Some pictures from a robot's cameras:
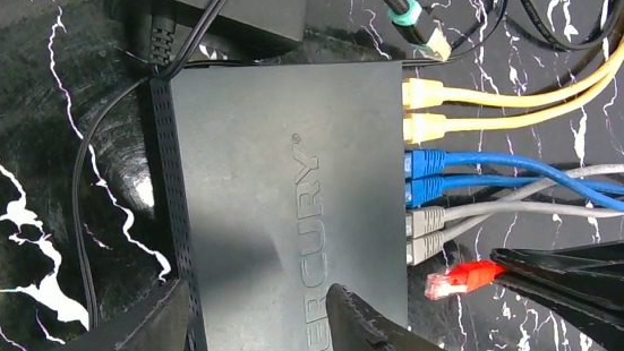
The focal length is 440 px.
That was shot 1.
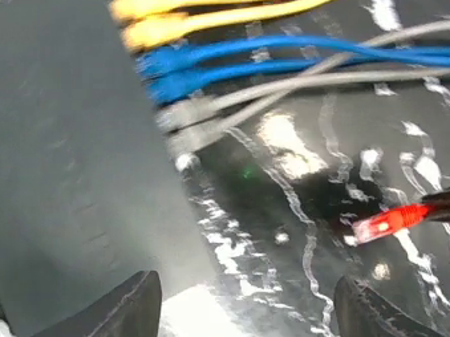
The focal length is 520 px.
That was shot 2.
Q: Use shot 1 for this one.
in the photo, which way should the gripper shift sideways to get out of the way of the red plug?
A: left
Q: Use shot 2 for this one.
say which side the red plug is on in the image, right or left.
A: right
